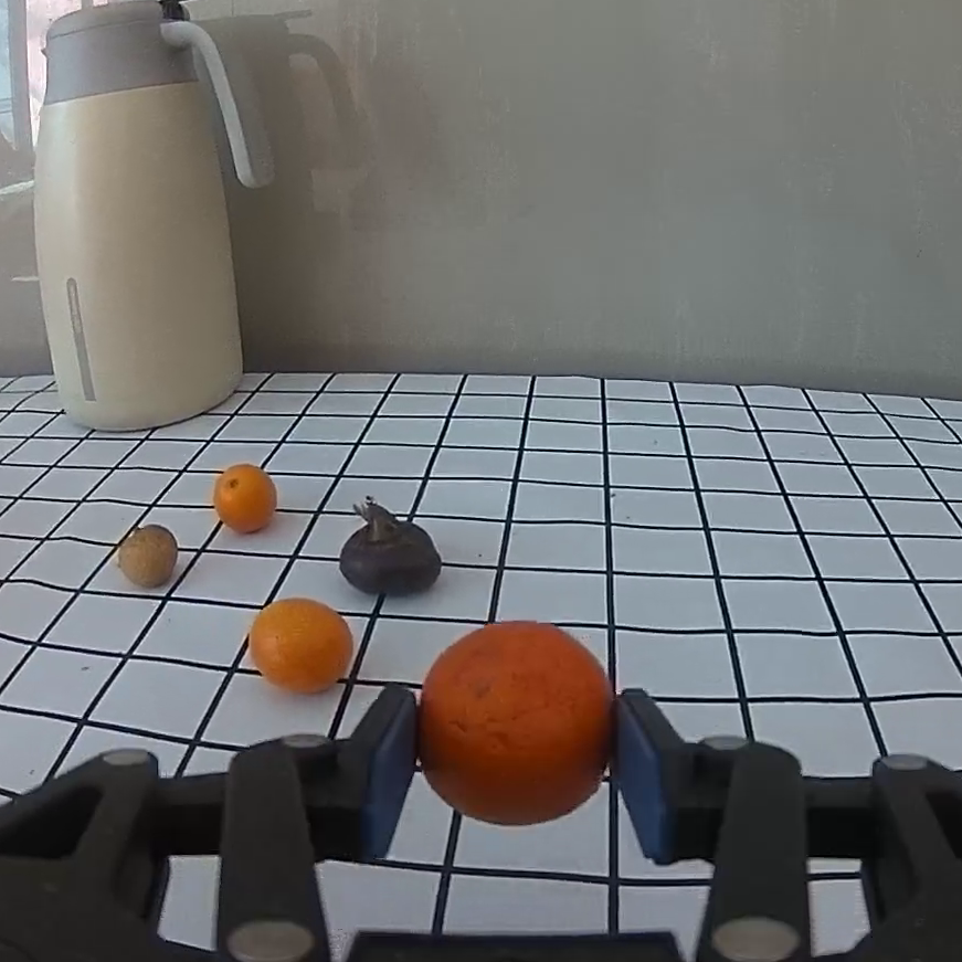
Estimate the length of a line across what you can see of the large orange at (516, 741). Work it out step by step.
Real size ~ 3.5 cm
Endpoints: (516, 621), (516, 824)
Size in the image = 824 - 621 = 203 px
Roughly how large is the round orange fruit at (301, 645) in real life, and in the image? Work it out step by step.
Real size ~ 3.7 cm
Endpoints: (251, 628), (349, 661)
Size in the image = sqrt((349 - 251)**2 + (661 - 628)**2) = 103 px
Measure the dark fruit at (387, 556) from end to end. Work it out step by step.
Real size ~ 4.0 cm
Endpoints: (351, 536), (434, 583)
Size in the image = sqrt((434 - 351)**2 + (583 - 536)**2) = 95 px
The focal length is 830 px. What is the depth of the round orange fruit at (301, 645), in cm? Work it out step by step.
Depth = focal length * real size / size in the image = 830 * 3.7 / 103 = 29.8 cm
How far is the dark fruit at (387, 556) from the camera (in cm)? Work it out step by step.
Depth = focal length * real size / size in the image = 830 * 4.0 / 95 = 34.9 cm
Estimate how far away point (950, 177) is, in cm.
49.5
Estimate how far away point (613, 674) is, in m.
0.30
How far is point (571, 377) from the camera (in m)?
0.57
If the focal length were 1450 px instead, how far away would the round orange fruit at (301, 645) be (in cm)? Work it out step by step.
Depth = focal length * real size / size in the image = 1450 * 3.7 / 103 = 52.1 cm
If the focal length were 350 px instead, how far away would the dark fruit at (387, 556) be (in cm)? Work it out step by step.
Depth = focal length * real size / size in the image = 350 * 4.0 / 95 = 14.7 cm
